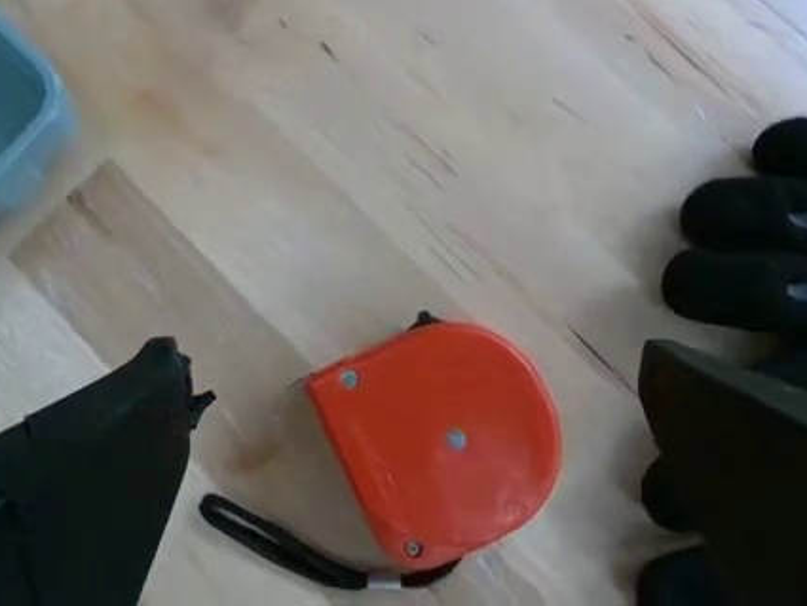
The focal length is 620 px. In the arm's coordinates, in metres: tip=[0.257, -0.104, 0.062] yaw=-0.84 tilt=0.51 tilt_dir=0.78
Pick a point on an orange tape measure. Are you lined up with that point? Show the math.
Orange tape measure: at (439, 439)
Going straight down, the gripper lands at: (415, 367)
Offset right in the picture ≈ 0.006 m
Offset up in the picture ≈ -0.019 m
Picture right, in the arm's axes = (cos(yaw), sin(yaw)) = (cos(-0.84), sin(-0.84)) = (0.667, -0.745)
Picture up, in the arm's axes = (-sin(yaw), cos(yaw)) = (0.745, 0.667)
Move = offset right × picture right + offset up × picture up = 0.006 × (0.667, -0.745) + (-0.019) × (0.745, 0.667) = (-0.010, -0.017) m
Target = tip + move = (0.257, -0.104) + (-0.010, -0.017) = (0.247, -0.121) m
Distance to move = √((-0.010)² + (-0.017)²) = 0.01972 m
Lined up (within 0.02 m)? 0.01972 < 0.02, so yes
